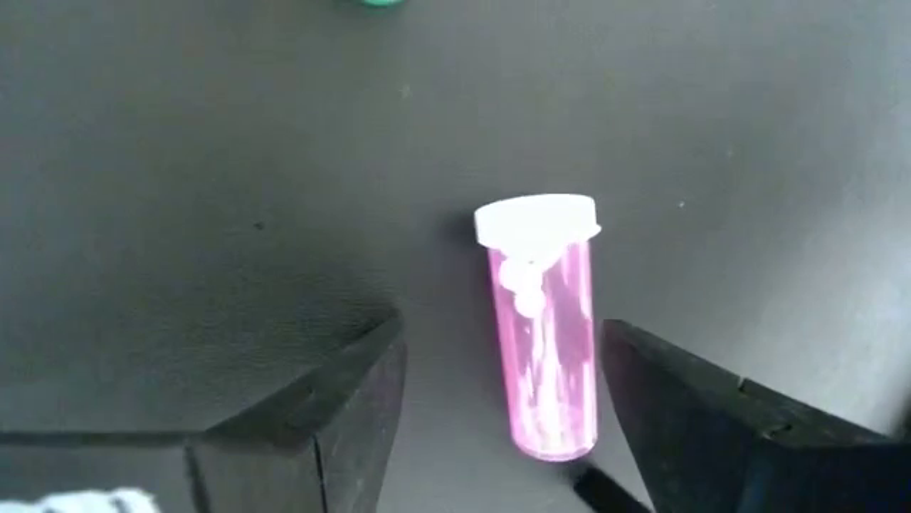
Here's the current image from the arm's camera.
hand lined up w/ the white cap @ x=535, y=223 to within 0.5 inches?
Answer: Nope.
